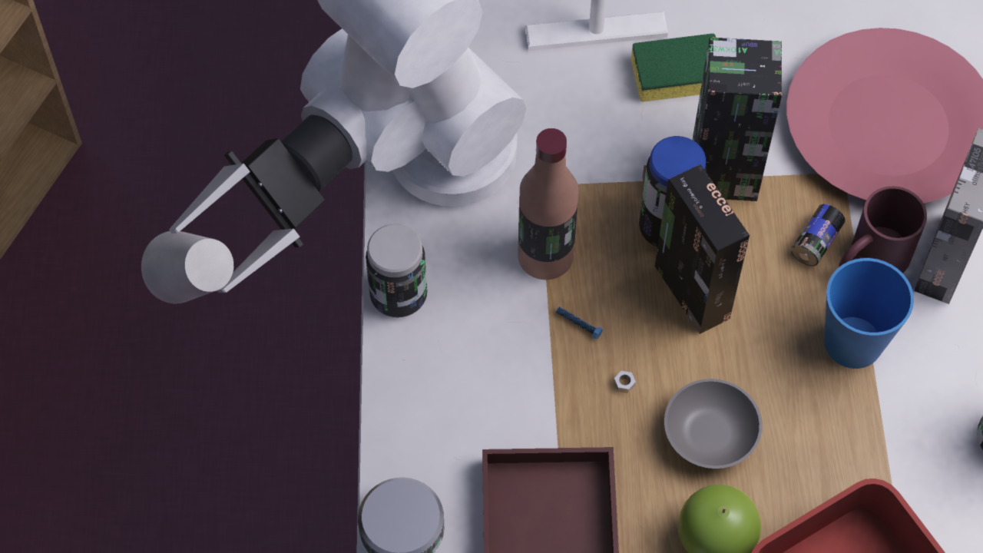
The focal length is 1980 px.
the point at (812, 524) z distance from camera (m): 1.9
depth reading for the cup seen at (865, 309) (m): 2.1
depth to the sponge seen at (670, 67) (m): 2.2
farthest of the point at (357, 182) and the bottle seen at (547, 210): point at (357, 182)
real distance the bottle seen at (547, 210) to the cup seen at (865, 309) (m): 0.4
